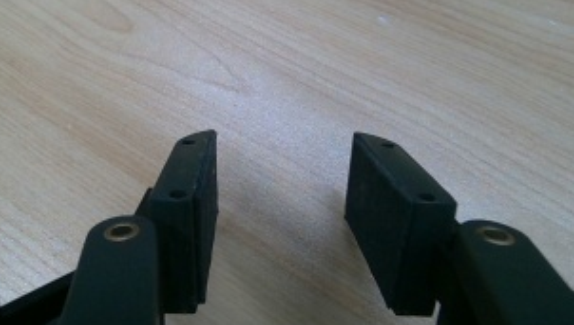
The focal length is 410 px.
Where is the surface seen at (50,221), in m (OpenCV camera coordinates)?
(-0.066, 0.017, 0.110)

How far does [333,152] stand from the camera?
0.396ft

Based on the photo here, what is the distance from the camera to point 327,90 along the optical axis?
129 millimetres

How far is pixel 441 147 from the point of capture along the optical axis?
0.402 ft

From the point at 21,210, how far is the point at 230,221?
60mm

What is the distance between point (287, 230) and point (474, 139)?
0.060m

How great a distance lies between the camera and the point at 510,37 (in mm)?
139

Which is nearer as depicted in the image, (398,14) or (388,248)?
(388,248)

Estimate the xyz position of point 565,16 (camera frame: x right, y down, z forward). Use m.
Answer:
(0.091, -0.048, 0.143)

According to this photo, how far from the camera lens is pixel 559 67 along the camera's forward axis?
0.134 metres

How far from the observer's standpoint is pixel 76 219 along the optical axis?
11.1 centimetres

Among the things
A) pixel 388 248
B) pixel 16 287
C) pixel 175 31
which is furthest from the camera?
pixel 175 31

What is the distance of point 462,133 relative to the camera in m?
0.124

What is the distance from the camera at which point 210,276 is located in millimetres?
106

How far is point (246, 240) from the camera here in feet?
0.360

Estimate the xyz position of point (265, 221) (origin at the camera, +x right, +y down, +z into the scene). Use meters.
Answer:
(-0.006, 0.016, 0.112)

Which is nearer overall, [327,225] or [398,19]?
[327,225]

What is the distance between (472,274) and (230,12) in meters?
0.114

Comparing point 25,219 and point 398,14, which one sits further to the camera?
point 398,14

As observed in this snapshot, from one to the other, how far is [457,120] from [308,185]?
0.160ft

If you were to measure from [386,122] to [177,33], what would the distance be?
2.95 inches

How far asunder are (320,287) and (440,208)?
0.046m

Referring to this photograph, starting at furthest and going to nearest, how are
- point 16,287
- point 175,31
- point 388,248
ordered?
1. point 175,31
2. point 16,287
3. point 388,248
